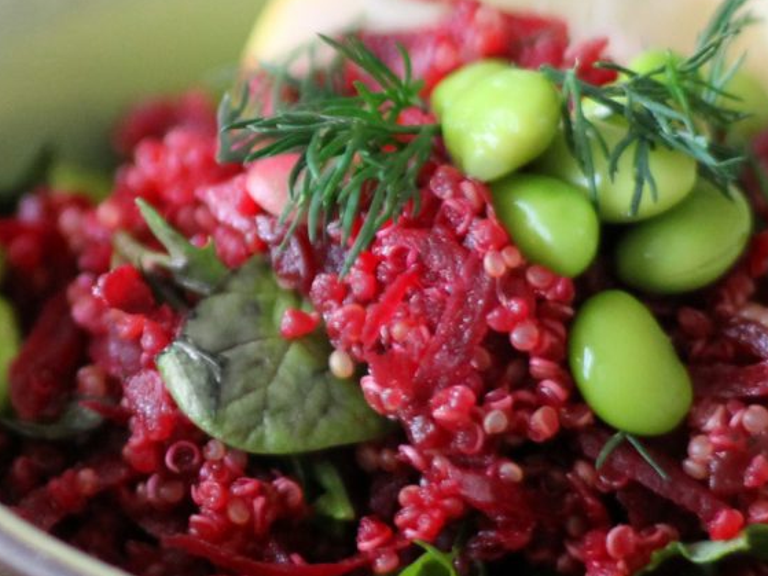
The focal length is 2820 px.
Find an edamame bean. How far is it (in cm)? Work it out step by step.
Position in the image: (624, 175)
Edge pixels: (539, 156), (689, 190)
Apparent span = sqrt((689 - 539)^2 + (190 - 156)^2) = 154 px
True span ≈ 1.4 cm
Distance from the camera = focal length * true span / apparent span = 2820 * 1.4 / 154 = 25.6 cm
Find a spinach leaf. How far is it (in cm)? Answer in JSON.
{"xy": [710, 553], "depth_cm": 24.9}
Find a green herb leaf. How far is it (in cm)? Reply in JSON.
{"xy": [665, 102], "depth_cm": 25.7}
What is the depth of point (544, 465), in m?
0.25
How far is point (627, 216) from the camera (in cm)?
25.1
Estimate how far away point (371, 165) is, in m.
0.25
